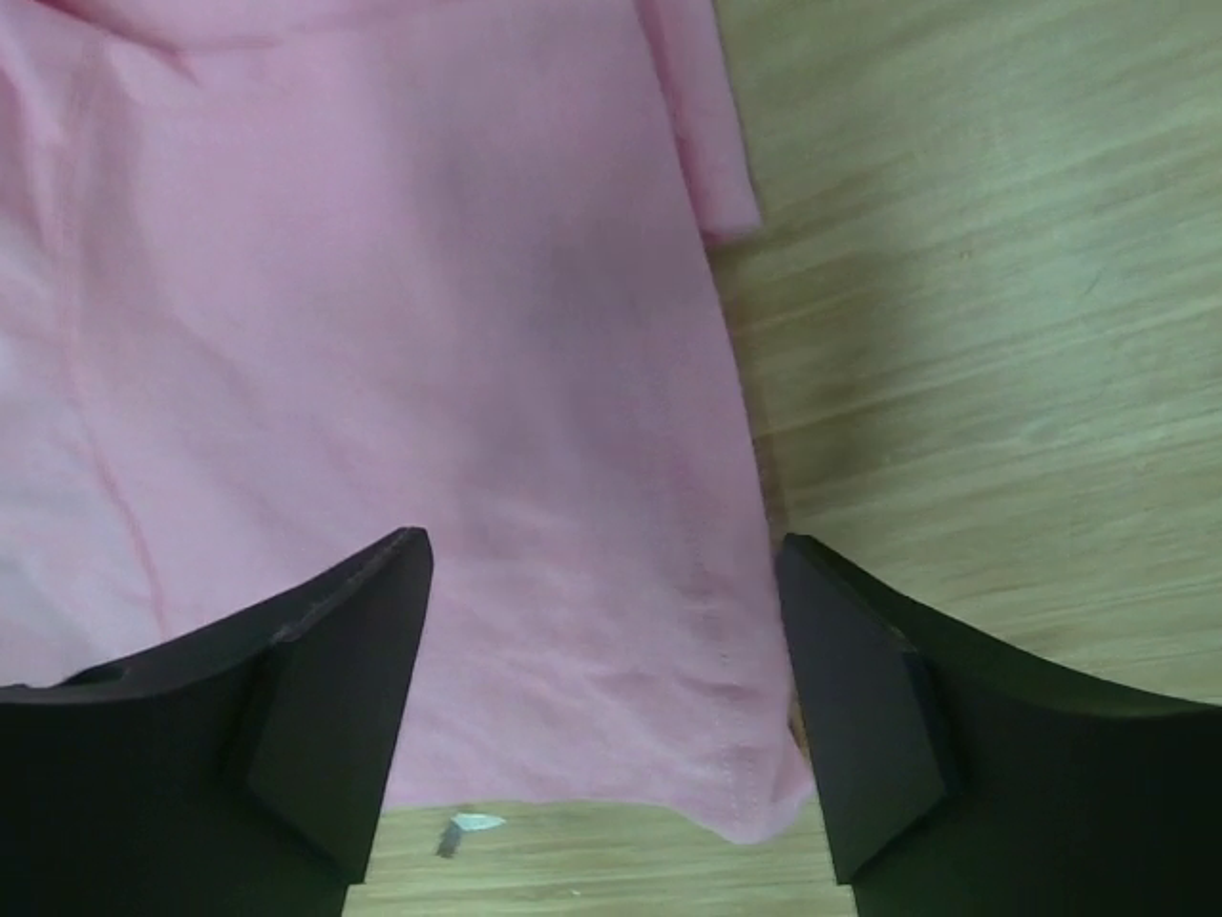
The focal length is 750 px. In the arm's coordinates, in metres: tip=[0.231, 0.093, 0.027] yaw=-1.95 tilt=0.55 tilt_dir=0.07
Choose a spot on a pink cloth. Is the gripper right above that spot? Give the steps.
Pink cloth: pixel (354, 268)
Spot straight below the gripper: (620, 513)
Offset right in the image ~ -0.057 m
Offset up in the image ~ 0.051 m
Image right, in the arm's axes = (cos(yaw), sin(yaw)) = (cos(-1.95), sin(-1.95)) = (-0.370, -0.929)
Image up, in the arm's axes = (-sin(yaw), cos(yaw)) = (0.929, -0.370)
Move = offset right * image right + offset up * image up = -0.057 * (-0.370, -0.929) + 0.051 * (0.929, -0.370) = (0.068, 0.034) m
New position = tip + move = (0.231, 0.093) + (0.068, 0.034) = (0.299, 0.127) m
Distance to move = sqrt(0.068**2 + 0.034**2) = 0.076 m
Lined up (within 0.02 m)? 0.076 >= 0.02, so no
